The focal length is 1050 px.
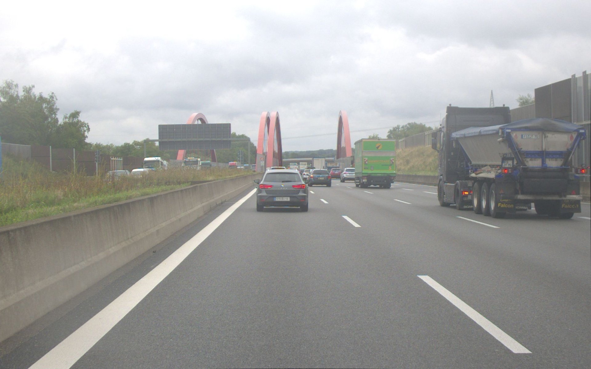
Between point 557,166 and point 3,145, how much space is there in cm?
3881

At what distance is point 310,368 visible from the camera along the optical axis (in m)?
7.91

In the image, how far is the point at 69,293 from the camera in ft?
37.7

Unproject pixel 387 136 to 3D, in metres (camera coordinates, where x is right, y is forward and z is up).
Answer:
(7.00, 78.62, 3.28)

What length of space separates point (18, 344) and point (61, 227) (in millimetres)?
2915

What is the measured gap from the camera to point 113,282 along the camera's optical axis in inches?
543

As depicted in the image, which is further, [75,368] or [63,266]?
[63,266]

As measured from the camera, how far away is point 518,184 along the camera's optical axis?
2996 cm

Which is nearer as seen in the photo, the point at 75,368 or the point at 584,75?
the point at 75,368

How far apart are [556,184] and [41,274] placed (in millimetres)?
20978

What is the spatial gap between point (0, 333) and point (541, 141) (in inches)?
890

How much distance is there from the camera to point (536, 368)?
798cm

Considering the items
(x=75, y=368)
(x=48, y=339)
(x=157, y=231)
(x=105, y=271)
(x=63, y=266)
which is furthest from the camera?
(x=157, y=231)

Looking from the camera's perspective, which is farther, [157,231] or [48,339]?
[157,231]

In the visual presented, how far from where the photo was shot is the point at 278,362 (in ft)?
27.1

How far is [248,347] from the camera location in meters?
8.88

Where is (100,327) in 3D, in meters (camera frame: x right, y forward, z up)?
(-1.82, 9.93, -1.37)

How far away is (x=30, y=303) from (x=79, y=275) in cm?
229

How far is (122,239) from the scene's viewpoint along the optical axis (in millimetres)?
15636

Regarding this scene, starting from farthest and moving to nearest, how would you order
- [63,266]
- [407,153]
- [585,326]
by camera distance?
[407,153] > [63,266] > [585,326]

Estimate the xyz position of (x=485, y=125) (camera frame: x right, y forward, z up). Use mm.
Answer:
(6869, 37794, 1970)

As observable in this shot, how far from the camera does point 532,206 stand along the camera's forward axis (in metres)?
30.0

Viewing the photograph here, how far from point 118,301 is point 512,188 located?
20414 millimetres
